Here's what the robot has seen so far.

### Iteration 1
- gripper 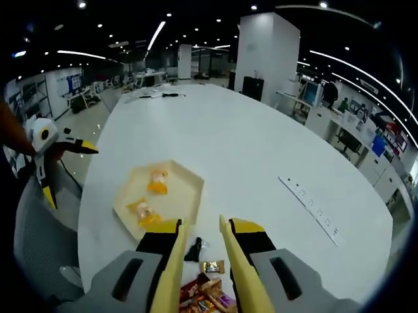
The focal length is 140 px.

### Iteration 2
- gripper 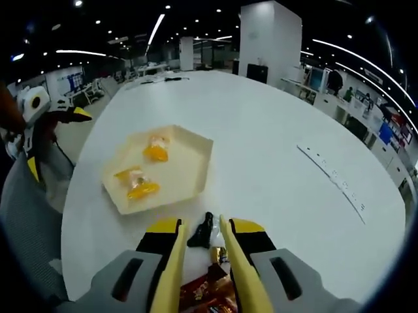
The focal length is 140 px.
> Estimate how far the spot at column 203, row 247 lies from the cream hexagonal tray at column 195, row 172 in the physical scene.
126 millimeters
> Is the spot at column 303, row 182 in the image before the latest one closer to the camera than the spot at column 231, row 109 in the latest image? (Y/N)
Y
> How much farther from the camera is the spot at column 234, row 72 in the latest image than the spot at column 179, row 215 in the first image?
2714 millimeters
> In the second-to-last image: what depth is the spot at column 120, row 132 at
559 millimeters
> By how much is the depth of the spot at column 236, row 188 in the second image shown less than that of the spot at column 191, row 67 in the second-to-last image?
4871 millimeters
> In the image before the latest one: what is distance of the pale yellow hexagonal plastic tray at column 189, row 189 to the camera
328 millimeters
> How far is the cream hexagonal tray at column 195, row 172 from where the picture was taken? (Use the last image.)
236 millimeters
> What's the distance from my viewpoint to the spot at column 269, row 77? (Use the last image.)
2145 millimeters
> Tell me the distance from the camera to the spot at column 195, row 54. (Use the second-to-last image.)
4727 millimeters
